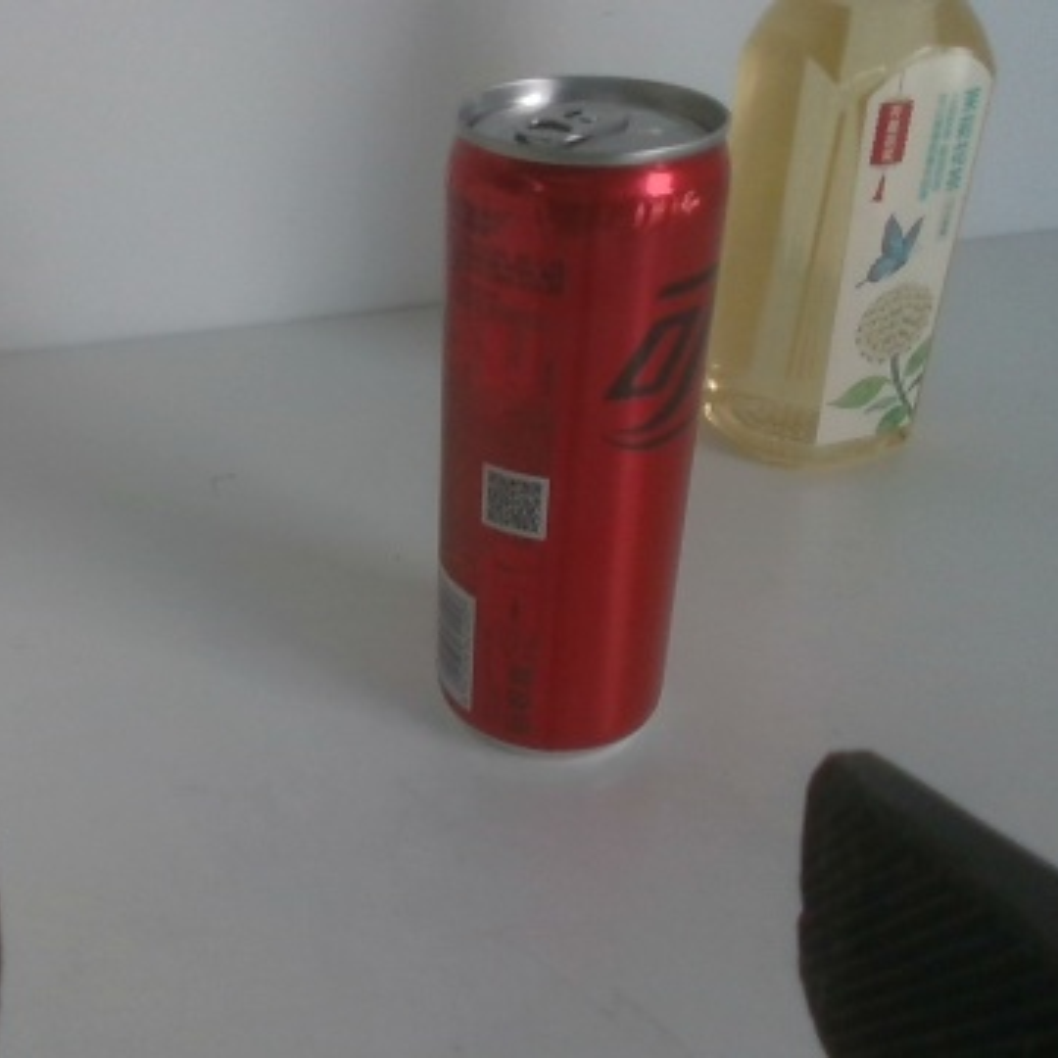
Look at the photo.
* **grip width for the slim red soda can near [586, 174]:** 55 mm
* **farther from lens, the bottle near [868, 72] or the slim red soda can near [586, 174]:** the bottle
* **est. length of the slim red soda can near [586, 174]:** 155 mm
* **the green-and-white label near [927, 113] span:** 122 mm
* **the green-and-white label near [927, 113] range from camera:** 378 mm
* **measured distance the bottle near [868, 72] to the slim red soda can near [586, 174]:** 171 mm
